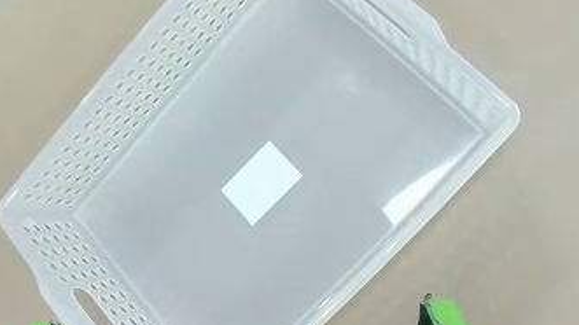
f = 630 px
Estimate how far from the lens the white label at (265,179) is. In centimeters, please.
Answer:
43.0
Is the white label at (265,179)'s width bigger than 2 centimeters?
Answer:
yes
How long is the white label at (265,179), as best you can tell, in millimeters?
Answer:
48
